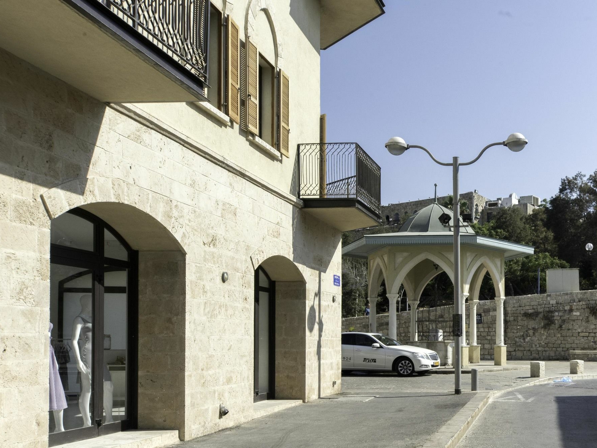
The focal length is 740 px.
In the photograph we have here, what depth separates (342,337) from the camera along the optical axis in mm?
25175

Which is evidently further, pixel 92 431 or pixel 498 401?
pixel 498 401

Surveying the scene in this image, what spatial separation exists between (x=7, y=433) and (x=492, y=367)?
23.5 metres

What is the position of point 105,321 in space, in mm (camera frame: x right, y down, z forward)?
(-2378, 1206, 9201)

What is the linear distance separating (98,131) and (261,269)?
723cm

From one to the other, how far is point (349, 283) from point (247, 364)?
161 ft

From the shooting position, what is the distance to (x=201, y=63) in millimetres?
7751

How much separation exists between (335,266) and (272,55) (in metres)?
6.01

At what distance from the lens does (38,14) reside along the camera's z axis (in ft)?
18.6

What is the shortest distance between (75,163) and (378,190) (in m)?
10.3

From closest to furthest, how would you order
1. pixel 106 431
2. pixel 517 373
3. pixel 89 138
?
pixel 89 138 → pixel 106 431 → pixel 517 373

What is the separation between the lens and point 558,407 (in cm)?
1490

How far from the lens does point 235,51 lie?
37.0 ft

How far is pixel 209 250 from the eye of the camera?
34.1ft

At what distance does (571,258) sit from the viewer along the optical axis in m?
64.3

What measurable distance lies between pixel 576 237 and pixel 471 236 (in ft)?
135

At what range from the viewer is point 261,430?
10.5m

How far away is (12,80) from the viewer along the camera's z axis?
20.8 feet

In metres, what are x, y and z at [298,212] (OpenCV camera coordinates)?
(0.00, -0.22, 14.70)

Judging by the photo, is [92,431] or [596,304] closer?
[92,431]

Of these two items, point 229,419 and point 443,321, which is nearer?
point 229,419

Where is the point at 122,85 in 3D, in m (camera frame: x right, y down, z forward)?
(-1.71, -1.35, 7.25)

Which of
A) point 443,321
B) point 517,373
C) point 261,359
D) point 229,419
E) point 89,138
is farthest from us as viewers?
point 443,321
